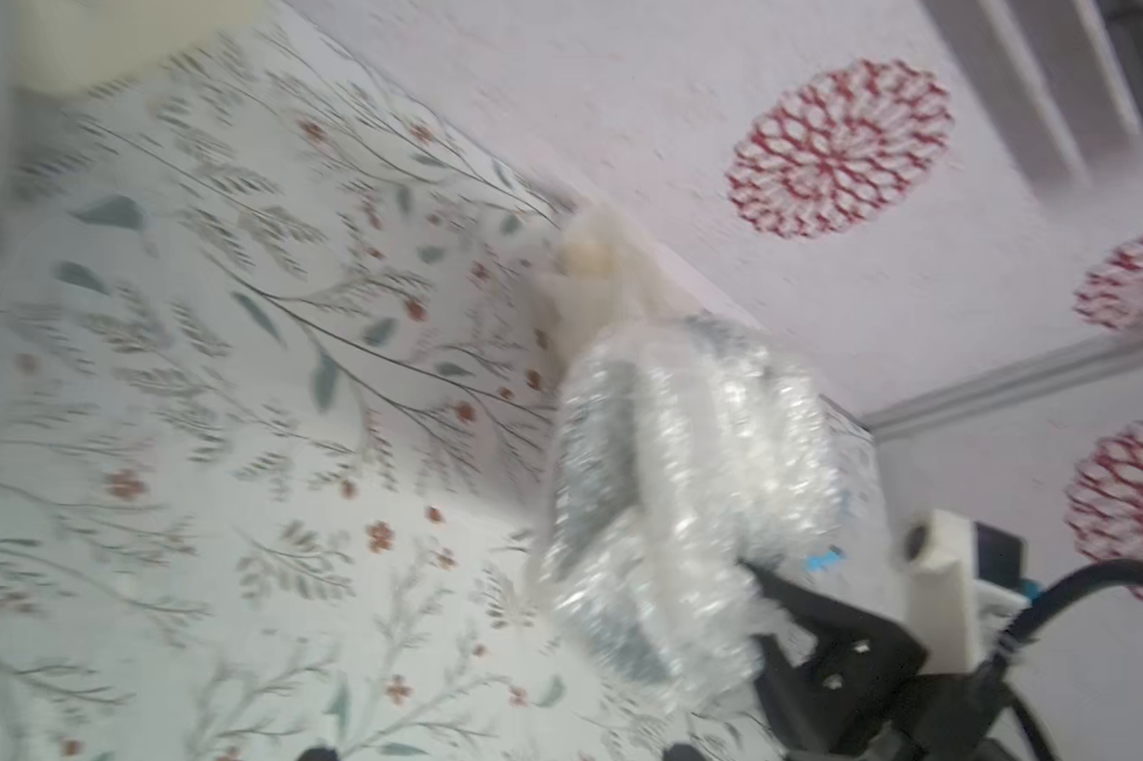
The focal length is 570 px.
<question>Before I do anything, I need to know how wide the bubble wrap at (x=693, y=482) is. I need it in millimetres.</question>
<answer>121</answer>
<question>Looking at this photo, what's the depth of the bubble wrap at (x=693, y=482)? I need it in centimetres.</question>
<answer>22.0</answer>
